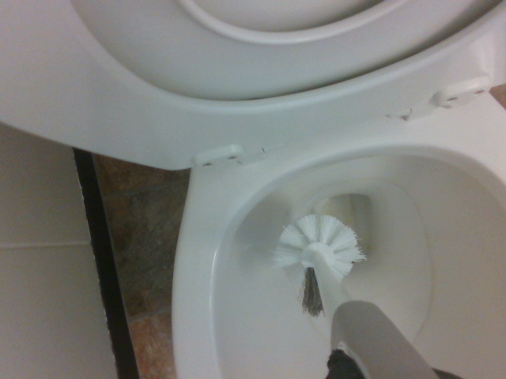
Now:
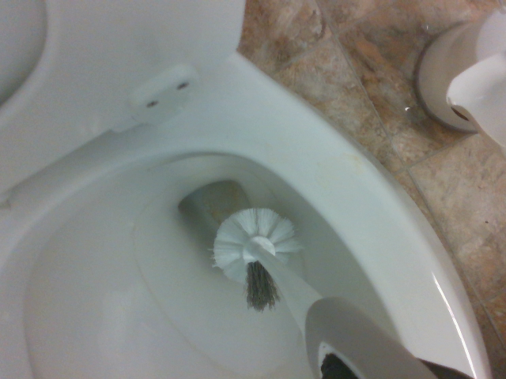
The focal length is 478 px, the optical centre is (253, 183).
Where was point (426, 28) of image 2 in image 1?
out of view
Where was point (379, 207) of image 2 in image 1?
out of view
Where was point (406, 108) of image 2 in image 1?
out of view
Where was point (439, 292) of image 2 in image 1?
out of view
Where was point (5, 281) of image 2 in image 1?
[249, 209]
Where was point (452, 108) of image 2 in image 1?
out of view
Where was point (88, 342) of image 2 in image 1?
[250, 290]
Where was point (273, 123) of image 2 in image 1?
out of view
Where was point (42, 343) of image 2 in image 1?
[233, 275]
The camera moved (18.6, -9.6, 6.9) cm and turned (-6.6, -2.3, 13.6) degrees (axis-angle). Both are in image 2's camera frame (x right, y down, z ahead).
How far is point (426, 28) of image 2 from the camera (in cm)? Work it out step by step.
Match in image 1: out of view, so can't triangulate
Estimated depth ≈ 62.8 cm
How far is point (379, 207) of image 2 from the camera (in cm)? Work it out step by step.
Match in image 1: out of view, so can't triangulate
Estimated depth ≈ 28.5 cm
